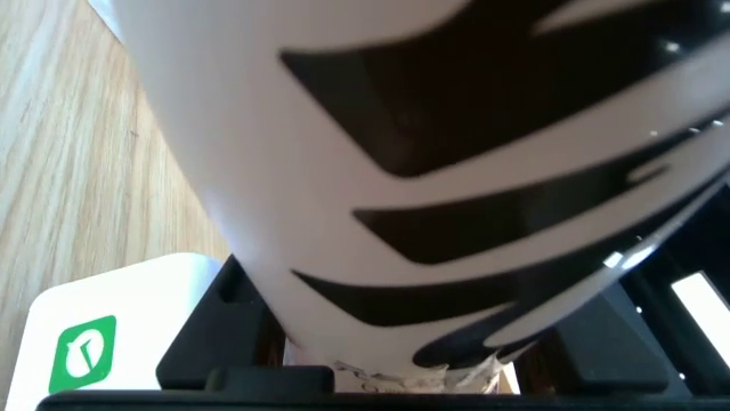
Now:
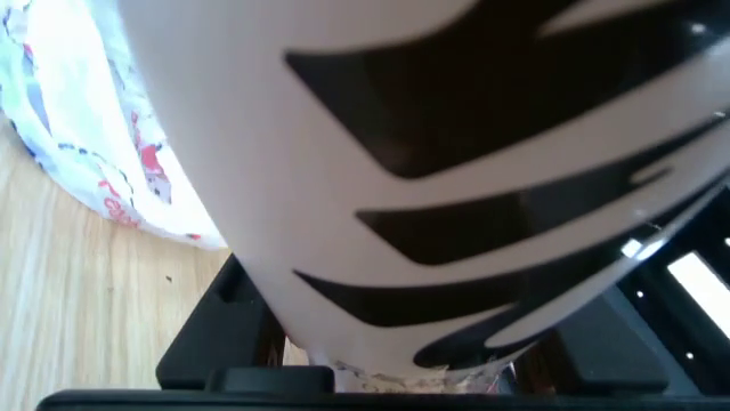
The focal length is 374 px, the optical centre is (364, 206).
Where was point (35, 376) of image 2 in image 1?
[32, 183]
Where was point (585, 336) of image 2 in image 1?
on the gripper
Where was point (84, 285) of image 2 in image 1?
[103, 114]
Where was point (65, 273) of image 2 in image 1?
[80, 88]
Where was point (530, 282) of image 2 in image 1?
on the gripper
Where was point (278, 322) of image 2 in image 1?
on the gripper
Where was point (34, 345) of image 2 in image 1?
[34, 146]
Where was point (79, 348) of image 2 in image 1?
[91, 178]
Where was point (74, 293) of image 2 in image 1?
[90, 116]
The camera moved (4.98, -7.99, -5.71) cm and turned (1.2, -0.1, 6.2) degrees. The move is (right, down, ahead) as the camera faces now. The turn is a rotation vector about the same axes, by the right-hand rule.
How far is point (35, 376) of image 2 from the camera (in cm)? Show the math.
Same point in image 1: (32, 183)
Lens distortion: small
Corrected for the turn = (32, 183) rotated by (-1.2, 0.1, -6.2) degrees = (33, 227)
Disparity in y = 227 - 376 = -149 px
Pixels from centre = 227 - 206 = 21 px
Depth = (focal length · move down - pixels from centre · move ahead) / disparity = (374 · (-7.99) - 21 · (-5.71)) / (-149) = (-2988.26 - (-119.91)) / (-149) = -2868.35 / (-149) = 19.3 cm
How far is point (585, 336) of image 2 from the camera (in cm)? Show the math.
Same point in image 1: it moves with the camera, so can't triangulate
Depth by eye ≈ 7.2 cm
